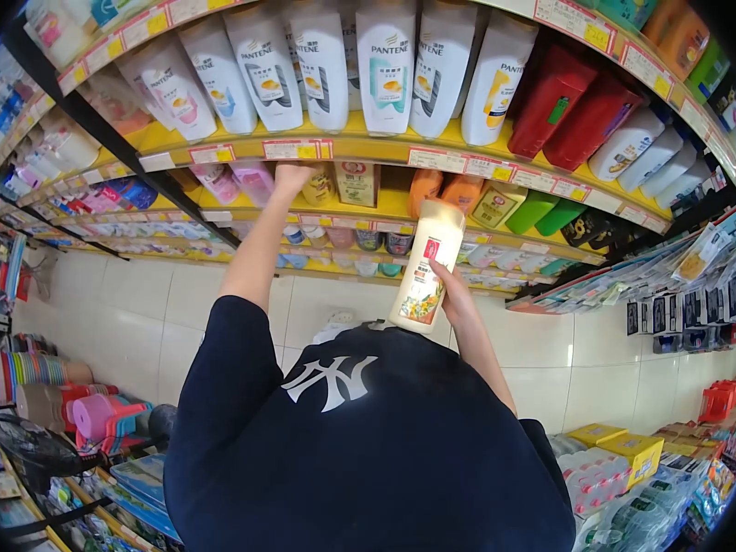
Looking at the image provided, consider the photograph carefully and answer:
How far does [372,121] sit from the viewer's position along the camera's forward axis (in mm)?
340

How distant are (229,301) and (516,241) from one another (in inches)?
25.17

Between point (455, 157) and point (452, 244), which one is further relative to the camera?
point (452, 244)

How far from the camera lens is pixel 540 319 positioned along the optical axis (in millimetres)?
1359

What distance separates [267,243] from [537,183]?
1.402ft

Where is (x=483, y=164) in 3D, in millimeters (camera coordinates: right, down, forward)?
(176, -168, 377)

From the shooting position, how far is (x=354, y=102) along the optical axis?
359mm

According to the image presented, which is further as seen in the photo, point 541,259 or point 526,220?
point 541,259

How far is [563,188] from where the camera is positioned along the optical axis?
37.3cm

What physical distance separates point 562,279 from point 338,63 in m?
0.987

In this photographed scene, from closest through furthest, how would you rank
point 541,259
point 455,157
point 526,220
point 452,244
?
point 455,157
point 452,244
point 526,220
point 541,259

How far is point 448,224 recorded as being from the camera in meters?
0.436

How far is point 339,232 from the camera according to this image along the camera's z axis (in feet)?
2.683

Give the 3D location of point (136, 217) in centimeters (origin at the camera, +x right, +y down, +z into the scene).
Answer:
(-76.2, -20.1, 68.5)

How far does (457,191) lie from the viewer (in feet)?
1.641

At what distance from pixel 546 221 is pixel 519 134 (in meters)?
0.334

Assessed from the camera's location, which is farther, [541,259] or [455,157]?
[541,259]

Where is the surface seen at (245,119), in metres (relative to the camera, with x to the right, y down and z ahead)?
(-0.182, -0.240, 0.350)

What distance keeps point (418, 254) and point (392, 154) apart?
162mm

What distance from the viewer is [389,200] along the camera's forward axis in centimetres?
65.2

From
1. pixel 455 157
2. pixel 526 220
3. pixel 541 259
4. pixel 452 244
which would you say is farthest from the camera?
pixel 541 259

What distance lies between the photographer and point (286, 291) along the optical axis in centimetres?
138.9

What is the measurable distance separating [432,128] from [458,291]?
243mm
